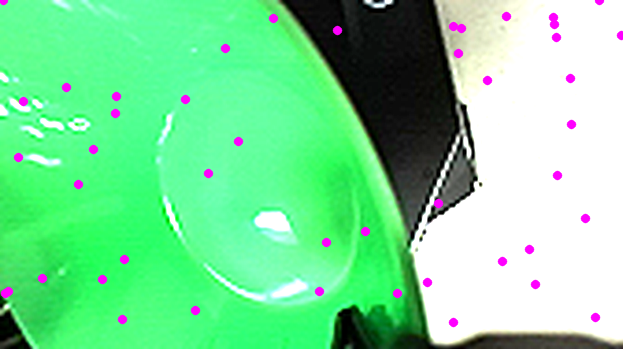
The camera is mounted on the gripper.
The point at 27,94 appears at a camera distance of 148 millimetres.
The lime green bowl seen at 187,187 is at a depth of 172 millimetres.
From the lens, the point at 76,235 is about 171 millimetres away.
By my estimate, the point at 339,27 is 432 millimetres from the camera.
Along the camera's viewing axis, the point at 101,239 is 175 millimetres out.
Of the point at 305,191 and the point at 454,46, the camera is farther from the point at 454,46.
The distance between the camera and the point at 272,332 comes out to 166 millimetres.
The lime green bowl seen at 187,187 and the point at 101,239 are 53 millimetres apart.
